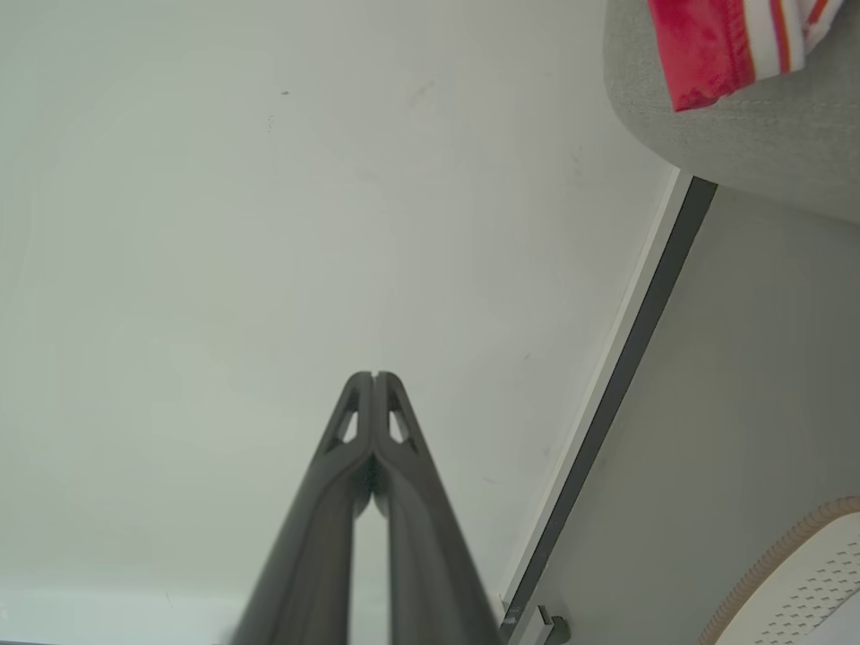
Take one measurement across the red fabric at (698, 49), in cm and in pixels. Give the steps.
True size ≈ 3.7 cm
Opposite edges: (660, 56), (748, 41)
Size in the image = √((748 - 660)² + (56 - 41)²) = 89 px
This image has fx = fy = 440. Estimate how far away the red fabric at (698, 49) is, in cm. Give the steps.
Distance from the camera = focal length · true size / size in the image = 440 · 3.7 / 89 = 18.3 cm
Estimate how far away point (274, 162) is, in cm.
55.3
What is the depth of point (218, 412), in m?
0.740
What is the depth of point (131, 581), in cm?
94.9
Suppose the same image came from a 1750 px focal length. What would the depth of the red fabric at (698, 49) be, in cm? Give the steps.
Distance from the camera = focal length · true size / size in the image = 1750 · 3.7 / 89 = 72.8 cm
